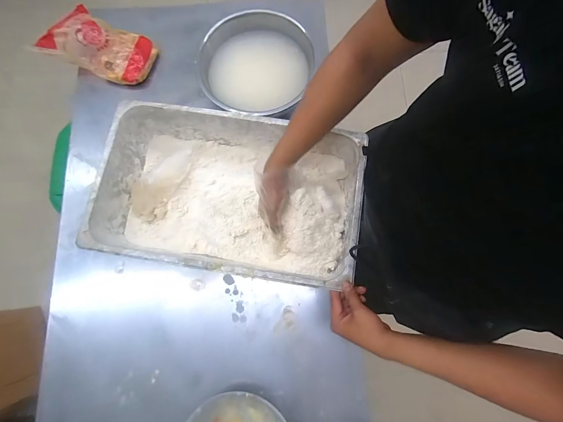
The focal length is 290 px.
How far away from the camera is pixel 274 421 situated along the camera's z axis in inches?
23.66

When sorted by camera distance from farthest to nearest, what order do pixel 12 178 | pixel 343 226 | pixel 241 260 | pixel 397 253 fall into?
pixel 12 178, pixel 241 260, pixel 343 226, pixel 397 253

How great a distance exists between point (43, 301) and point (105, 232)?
4.778ft

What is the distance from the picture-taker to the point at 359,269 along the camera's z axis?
0.537 m

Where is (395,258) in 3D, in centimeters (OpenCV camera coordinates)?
(20.9, 8.8, 52.9)

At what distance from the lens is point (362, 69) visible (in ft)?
1.463

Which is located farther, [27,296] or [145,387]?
[27,296]

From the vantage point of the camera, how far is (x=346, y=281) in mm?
528

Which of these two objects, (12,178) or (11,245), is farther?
(12,178)

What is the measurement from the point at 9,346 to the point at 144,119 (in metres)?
1.278

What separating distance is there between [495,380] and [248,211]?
0.538 metres

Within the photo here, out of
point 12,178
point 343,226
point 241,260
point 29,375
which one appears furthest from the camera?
point 12,178

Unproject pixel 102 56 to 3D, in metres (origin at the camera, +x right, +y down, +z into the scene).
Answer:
(-0.465, -0.402, 0.747)

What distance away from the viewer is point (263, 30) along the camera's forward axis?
0.748 m

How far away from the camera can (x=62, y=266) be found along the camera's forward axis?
68.7 centimetres

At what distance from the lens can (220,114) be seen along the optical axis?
616mm

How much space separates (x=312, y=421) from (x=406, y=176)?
0.538m

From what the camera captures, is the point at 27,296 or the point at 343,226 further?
the point at 27,296

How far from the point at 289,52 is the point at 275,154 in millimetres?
396

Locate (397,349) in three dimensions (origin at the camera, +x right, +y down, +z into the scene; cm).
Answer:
(18.3, 22.0, 45.5)

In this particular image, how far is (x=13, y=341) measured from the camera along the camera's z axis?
123.2cm

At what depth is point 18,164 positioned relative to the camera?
5.964 ft

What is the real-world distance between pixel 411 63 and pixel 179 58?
670mm
